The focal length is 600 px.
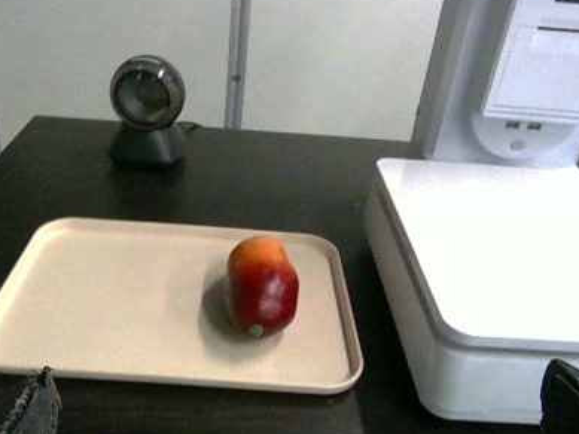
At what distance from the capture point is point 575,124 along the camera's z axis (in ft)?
2.193

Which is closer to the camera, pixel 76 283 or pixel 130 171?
pixel 76 283

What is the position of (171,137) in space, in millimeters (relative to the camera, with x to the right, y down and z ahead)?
(-151, -101, 758)

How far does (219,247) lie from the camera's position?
59.9cm

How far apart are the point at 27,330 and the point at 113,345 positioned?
2.83 inches

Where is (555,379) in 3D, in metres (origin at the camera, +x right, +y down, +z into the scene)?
(0.044, 0.027, 0.100)

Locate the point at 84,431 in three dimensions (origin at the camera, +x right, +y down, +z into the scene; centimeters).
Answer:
(-13.9, 14.6, 38.5)

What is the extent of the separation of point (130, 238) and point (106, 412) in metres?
0.230

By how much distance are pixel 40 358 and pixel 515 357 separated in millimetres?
339

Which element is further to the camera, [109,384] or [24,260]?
[24,260]

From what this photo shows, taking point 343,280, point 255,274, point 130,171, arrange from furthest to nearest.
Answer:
point 130,171
point 343,280
point 255,274

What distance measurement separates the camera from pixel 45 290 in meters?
0.506

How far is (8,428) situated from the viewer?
3.06 inches

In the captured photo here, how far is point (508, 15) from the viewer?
2.000 ft

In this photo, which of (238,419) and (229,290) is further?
(229,290)

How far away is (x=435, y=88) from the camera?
713mm

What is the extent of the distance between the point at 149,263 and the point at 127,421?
19.4 cm

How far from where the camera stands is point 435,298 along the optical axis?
416 millimetres

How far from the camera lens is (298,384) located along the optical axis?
43.1 cm

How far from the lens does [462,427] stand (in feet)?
1.398

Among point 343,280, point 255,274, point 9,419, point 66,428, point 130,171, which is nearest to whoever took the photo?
point 9,419

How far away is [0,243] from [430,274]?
409mm
